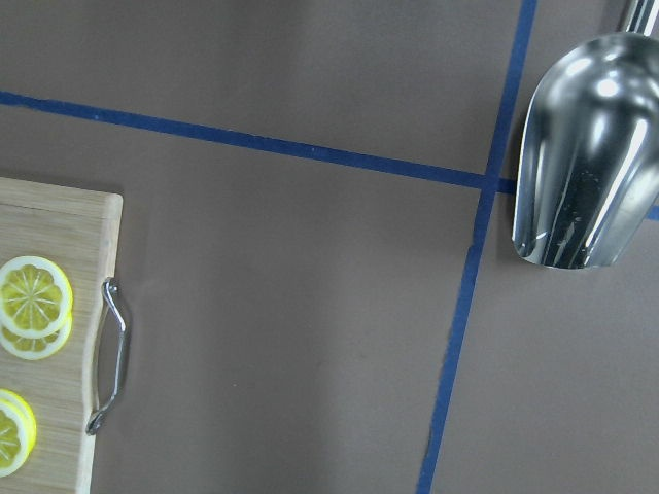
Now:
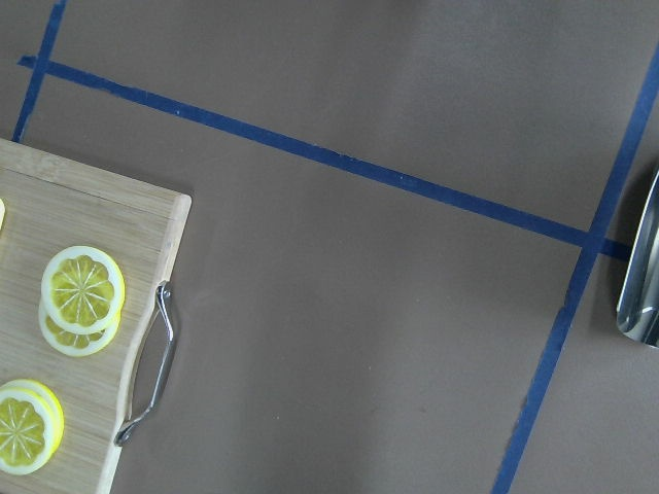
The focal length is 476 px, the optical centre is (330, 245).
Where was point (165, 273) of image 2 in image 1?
[107, 269]
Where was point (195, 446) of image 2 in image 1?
[163, 423]
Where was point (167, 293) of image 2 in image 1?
[113, 288]
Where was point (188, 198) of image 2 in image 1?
[119, 196]
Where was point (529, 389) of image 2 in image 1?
[453, 322]
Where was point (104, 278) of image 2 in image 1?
[50, 283]
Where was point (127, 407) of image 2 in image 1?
[93, 398]
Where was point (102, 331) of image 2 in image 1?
[57, 332]
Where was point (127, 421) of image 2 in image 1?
[95, 411]
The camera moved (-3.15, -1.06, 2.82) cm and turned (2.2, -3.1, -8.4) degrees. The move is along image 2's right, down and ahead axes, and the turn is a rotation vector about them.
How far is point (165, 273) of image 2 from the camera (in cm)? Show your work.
Match in image 1: (107, 269)
Lens distortion: small
With the camera's turn undone = (107, 269) rotated by (-2.2, 3.1, 8.4) degrees = (135, 256)
Disparity in x = 135 − 165 = -30 px
Pixels from centre = 135 − 330 = -195 px
Depth = (focal length × move right − pixels from centre × move ahead) / disparity = (476 × (-3.15) − (-195) × 2.82) / (-30) = (-1499.4 − (-549.9)) / (-30) = -949.5 / (-30) = 31.6 cm
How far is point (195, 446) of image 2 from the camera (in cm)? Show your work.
Match in image 1: (163, 423)
Lens distortion: small
With the camera's turn undone = (163, 423) rotated by (-2.2, 3.1, 8.4) degrees = (164, 416)
Disparity in x = 164 − 195 = -31 px
Pixels from centre = 164 − 330 = -166 px
Depth = (focal length × move right − pixels from centre × move ahead) / disparity = (476 × (-3.15) − (-166) × 2.82) / (-31) = (-1499.4 − (-468.12)) / (-31) = -1031.28 / (-31) = 33.3 cm
